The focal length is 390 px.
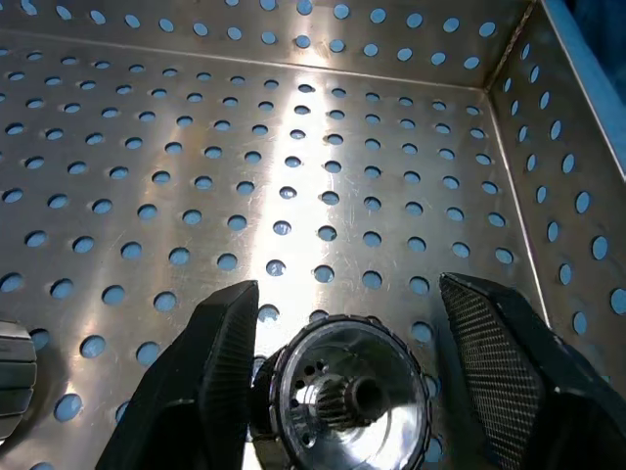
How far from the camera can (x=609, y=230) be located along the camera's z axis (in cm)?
11.0

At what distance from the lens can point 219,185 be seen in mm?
146

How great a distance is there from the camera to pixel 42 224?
0.13 meters

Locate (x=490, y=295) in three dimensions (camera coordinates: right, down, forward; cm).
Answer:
(3.8, 1.2, 8.3)

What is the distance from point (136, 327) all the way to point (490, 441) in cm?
9.9

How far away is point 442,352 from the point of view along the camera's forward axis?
0.388 feet

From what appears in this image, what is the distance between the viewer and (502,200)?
15.5 cm

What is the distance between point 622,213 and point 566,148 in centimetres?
3.5

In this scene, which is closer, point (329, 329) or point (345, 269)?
point (329, 329)

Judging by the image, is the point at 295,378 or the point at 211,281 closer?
the point at 295,378

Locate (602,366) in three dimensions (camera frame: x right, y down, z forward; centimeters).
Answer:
(8.1, 3.6, 10.6)

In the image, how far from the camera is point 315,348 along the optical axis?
8.3 centimetres

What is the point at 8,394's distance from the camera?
0.09 meters

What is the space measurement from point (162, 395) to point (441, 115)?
6.60 inches

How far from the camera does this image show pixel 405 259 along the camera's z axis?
0.14m

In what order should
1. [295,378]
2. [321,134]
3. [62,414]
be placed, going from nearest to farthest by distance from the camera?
[295,378] < [62,414] < [321,134]

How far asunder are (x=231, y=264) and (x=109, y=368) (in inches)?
1.84

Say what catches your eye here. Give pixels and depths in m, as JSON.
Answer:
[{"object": "metal roller", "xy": [347, 396], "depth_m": 0.080}]
